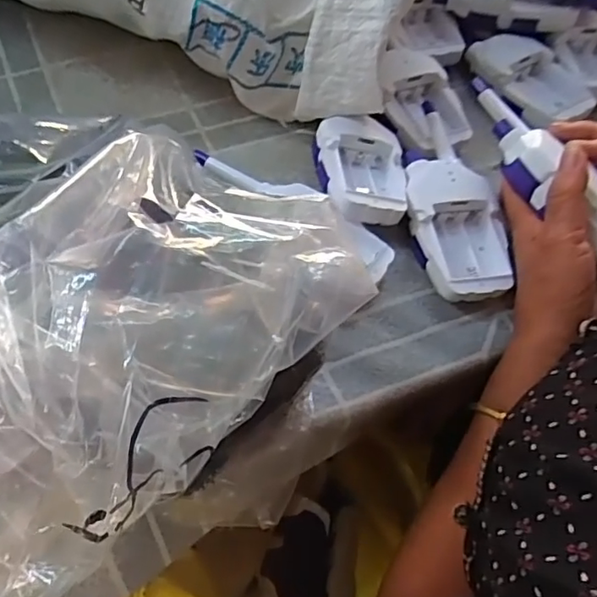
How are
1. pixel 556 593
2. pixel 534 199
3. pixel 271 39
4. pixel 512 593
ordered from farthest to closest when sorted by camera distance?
pixel 271 39, pixel 534 199, pixel 512 593, pixel 556 593

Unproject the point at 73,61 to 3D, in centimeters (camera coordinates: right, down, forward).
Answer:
(-20.0, -20.9, 49.0)

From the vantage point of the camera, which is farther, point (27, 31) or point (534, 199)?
point (27, 31)

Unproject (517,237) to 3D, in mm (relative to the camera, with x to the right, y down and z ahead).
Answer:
(145, -40, 402)

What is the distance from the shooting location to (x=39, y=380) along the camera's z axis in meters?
0.186

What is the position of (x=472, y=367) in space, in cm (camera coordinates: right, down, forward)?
(11.3, 4.6, 38.8)

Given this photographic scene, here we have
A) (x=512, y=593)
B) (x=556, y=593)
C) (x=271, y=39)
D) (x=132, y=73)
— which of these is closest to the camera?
(x=556, y=593)

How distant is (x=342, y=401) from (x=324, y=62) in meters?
0.240

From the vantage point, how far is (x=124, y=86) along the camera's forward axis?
0.488m

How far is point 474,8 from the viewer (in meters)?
0.505

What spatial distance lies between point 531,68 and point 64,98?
0.391m

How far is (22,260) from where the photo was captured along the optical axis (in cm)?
20.8

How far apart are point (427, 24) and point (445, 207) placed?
0.225 m

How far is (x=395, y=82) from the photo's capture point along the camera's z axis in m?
0.470

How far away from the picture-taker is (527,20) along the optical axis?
1.635ft

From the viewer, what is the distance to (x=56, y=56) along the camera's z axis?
1.607 ft

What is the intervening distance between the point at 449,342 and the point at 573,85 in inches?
9.94

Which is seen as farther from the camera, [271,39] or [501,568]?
[271,39]

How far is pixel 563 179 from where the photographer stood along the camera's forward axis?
14.39 inches

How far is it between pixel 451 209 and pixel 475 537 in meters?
0.221

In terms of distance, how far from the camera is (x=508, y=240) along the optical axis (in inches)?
16.15

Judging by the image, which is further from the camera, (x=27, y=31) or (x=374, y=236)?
(x=27, y=31)

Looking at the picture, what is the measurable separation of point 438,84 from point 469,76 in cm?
5.4
